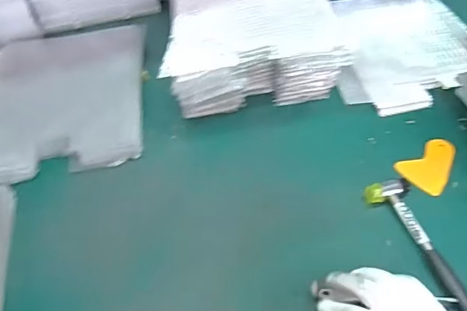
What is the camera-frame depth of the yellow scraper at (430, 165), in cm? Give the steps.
Opposite edges: (443, 139), (414, 186)
Physical size across the line of sight ~ 8.4 cm
Size in the image = sqrt((443 - 414)**2 + (186 - 139)**2) = 55 px
Focal length ~ 450 px
Distance = focal length * physical size / size in the image = 450 * 8.4 / 55 = 68.7 cm
